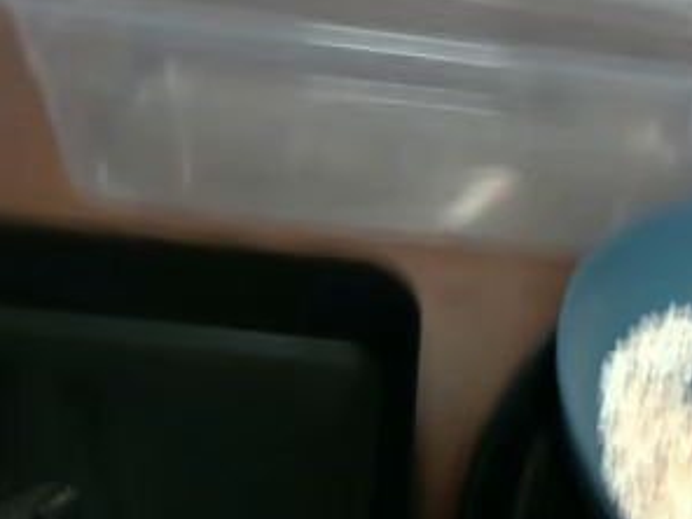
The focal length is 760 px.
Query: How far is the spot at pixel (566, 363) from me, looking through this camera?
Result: 22.8 cm
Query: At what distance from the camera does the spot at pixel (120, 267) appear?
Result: 28.0 cm
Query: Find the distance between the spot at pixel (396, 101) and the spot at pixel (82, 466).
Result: 16.3 cm
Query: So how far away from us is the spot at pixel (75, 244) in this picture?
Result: 27.5 cm
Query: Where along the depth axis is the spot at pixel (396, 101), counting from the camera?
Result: 28.5 cm
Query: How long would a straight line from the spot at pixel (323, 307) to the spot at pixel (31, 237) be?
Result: 10.3 cm
